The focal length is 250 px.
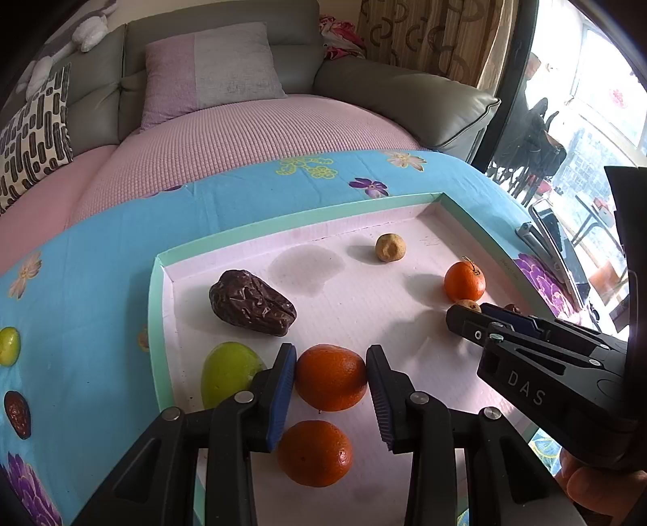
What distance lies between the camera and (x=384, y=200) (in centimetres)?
22.3

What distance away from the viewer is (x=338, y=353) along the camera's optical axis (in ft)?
0.38

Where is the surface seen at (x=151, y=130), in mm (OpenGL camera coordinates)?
(-426, 375, -399)

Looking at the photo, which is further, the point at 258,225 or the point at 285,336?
the point at 258,225

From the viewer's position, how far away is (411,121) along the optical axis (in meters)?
0.48

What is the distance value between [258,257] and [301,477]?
16.0cm

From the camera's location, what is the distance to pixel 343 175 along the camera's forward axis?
295mm

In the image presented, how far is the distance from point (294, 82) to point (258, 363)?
3.049 ft

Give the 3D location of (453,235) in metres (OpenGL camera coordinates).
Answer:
(0.140, 0.056, -0.249)

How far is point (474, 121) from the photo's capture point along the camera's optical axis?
1.427 ft

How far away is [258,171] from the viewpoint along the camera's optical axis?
284mm

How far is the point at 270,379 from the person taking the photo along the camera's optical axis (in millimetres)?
87

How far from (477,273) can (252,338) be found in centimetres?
17.5

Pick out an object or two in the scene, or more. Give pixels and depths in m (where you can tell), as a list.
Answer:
- orange (330, 378): 0.107 m
- pink-covered sofa (259, 134): 0.359 m
- dark date (251, 302): 0.141 m
- small green fruit (9, 345)
- small date (16, 412)

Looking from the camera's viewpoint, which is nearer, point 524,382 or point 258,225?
point 524,382

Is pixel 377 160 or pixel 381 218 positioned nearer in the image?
pixel 381 218

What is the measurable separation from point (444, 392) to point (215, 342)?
15.7cm

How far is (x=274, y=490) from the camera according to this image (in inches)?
3.92
